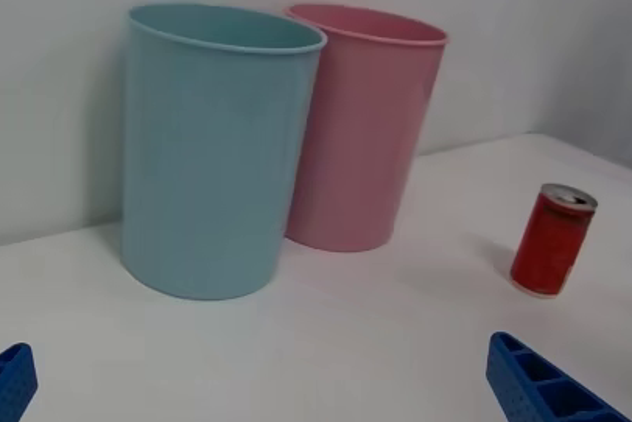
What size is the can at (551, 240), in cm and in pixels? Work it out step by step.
Real span ≈ 10.9 cm
Opposite edges: (531, 293), (572, 187)
Span in pixels = √((572 - 531)² + (293 - 187)²) = 114 px
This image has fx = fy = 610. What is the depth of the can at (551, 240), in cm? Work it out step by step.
Depth = focal length · real span / span in pixels = 610 · 10.9 / 114 = 58.3 cm
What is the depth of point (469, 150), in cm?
93.7
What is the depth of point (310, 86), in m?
0.49
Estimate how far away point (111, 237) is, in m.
0.58
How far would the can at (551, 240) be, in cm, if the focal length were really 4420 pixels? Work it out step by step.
Depth = focal length · real span / span in pixels = 4420 · 10.9 / 114 = 422.6 cm
